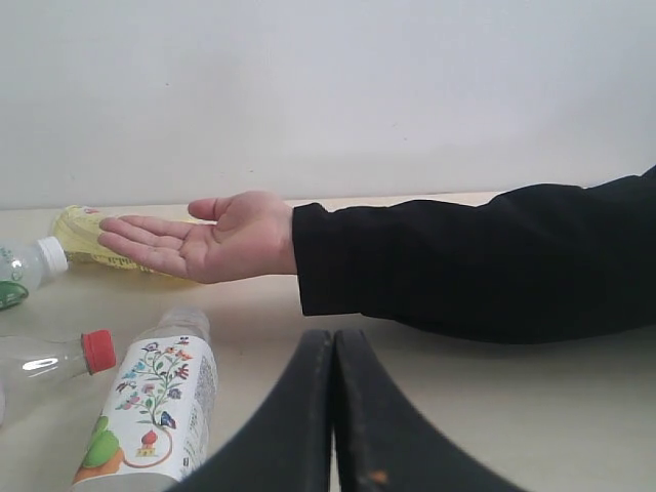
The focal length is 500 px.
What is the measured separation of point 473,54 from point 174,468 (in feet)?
1.806

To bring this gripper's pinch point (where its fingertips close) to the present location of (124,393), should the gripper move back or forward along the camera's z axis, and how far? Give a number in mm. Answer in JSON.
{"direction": "forward", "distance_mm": 186}

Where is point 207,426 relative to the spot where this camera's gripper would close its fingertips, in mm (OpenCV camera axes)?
(-75, 91, 196)

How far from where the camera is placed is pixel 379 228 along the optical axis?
0.358m

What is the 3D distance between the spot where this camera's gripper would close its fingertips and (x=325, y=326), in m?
0.340

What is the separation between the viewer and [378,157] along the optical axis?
27.00 inches

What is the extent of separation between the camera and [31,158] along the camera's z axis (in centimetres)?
69.9

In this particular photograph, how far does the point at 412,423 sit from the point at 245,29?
60.7 cm

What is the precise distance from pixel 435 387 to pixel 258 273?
0.160 metres

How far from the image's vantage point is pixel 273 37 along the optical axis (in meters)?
0.615

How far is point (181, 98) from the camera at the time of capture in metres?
0.654

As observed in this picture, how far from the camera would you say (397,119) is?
0.660 m

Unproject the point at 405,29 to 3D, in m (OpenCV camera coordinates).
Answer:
(0.094, -0.234, 0.606)

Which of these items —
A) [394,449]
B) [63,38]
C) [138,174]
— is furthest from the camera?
[138,174]

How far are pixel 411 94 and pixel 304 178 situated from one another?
0.182 meters

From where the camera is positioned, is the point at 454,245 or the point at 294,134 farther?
the point at 294,134

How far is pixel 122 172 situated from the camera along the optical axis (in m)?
0.706

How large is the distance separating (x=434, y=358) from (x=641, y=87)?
0.465m

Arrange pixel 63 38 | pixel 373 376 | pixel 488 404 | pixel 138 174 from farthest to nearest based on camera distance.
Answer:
pixel 138 174, pixel 63 38, pixel 488 404, pixel 373 376

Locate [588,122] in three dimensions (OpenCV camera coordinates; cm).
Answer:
(33.7, -13.3, 65.5)

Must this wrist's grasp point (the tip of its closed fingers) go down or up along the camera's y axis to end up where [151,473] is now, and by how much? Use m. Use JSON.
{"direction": "down", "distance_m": 0.088}

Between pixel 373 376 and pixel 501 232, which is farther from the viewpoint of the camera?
pixel 501 232

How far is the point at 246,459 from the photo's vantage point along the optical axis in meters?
0.068

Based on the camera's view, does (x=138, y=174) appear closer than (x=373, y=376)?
No

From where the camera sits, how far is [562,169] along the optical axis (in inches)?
27.09

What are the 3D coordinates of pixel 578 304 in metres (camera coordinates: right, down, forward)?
(0.167, 0.052, 0.338)

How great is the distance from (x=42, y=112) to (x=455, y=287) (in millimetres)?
592
